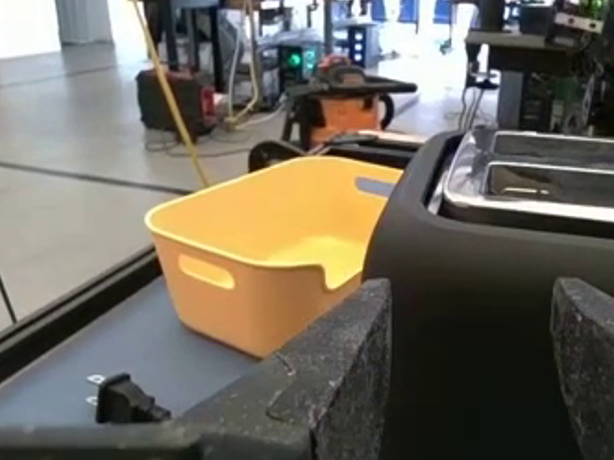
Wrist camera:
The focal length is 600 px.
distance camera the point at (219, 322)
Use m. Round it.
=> approximately 0.4m
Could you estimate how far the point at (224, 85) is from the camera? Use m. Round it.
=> approximately 4.4m
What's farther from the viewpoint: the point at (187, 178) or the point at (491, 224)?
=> the point at (187, 178)
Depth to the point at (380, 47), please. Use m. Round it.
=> approximately 4.7m
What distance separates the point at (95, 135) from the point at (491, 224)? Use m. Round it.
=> approximately 4.2m
